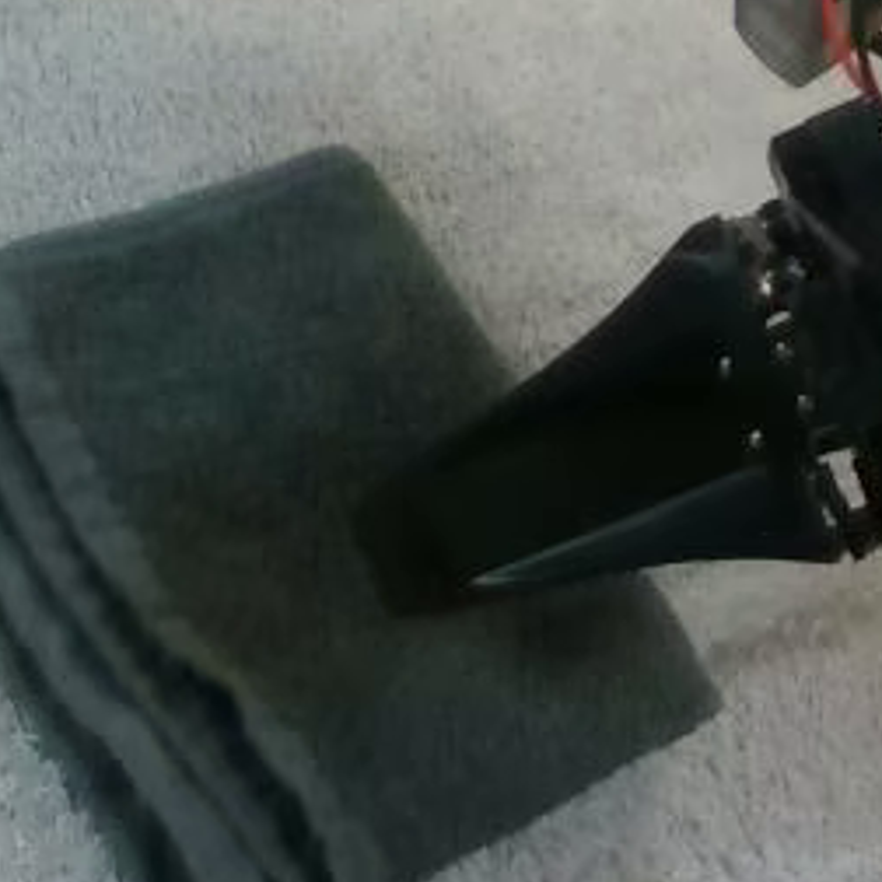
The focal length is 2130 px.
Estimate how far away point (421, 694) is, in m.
0.394
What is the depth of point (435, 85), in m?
0.505
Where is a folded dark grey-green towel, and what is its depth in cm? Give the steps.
Position in the image: (225, 502)
Endpoints: (96, 223), (463, 856)
Apparent span = sqrt((463 - 96)^2 + (856 - 223)^2) = 732 px
Physical span: about 13.7 cm
Depth = focal length * physical span / apparent span = 2130 * 13.7 / 732 = 39.9 cm
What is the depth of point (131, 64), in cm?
45.5
